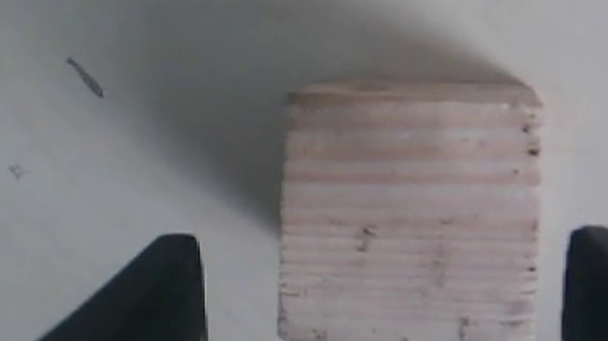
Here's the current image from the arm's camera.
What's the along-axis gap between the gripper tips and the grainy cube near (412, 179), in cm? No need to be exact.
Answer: 4 centimeters.
